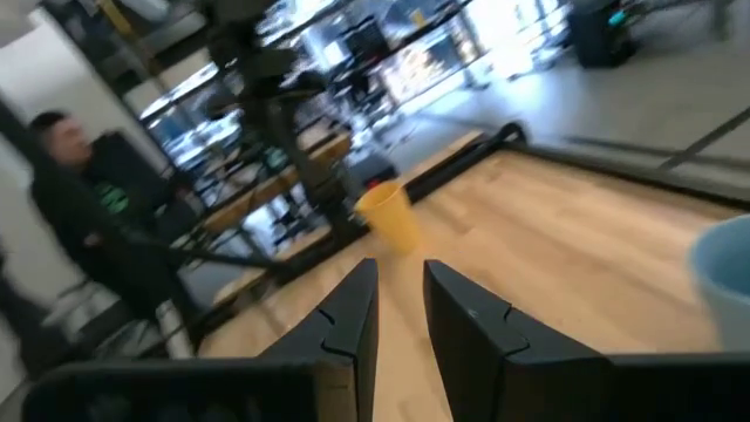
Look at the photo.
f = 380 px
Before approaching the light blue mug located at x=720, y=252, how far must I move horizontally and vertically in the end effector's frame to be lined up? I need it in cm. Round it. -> Right: 24cm, down: 7cm.
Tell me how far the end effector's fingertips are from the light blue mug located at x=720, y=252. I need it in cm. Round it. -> Around 30cm.
